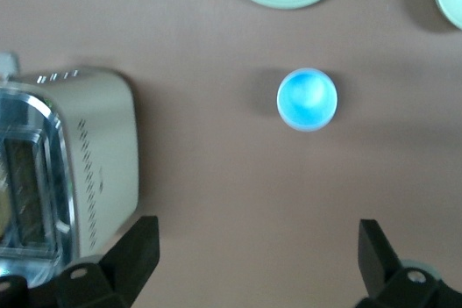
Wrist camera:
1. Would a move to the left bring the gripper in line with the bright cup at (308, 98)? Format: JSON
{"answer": false}
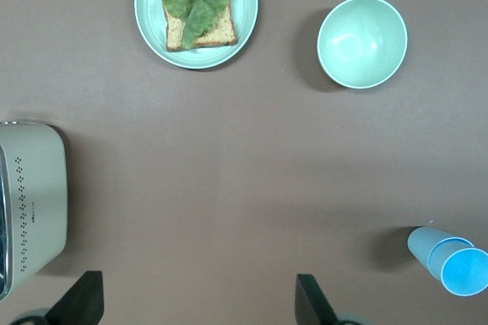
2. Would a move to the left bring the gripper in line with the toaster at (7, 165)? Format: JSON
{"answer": true}
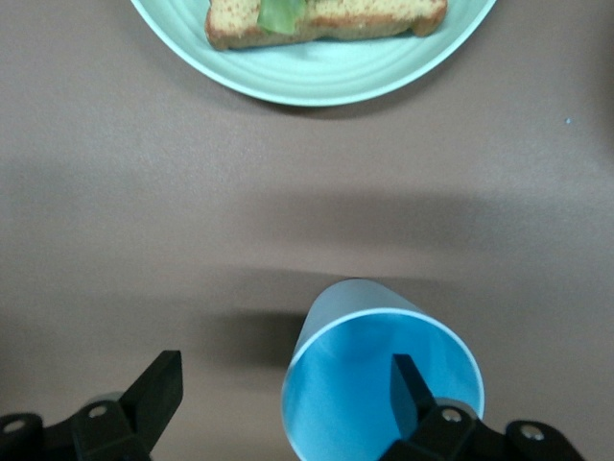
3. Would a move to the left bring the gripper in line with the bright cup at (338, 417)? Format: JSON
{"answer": false}
